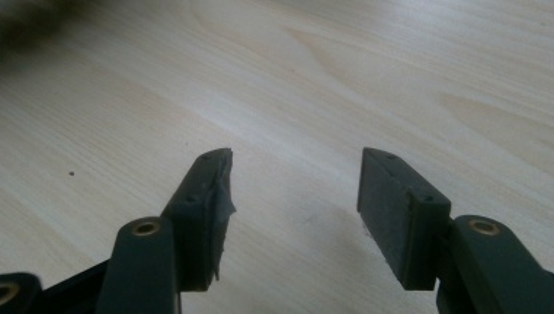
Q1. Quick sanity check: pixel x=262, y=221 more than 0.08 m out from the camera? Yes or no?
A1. yes

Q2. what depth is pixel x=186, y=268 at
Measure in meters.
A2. 0.072 m

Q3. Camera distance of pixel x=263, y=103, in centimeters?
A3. 16.0 cm

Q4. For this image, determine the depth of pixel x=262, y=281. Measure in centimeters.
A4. 12.9 cm

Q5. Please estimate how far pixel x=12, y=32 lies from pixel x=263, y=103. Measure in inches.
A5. 6.8 in

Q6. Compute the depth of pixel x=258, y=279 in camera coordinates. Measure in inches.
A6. 5.1 in

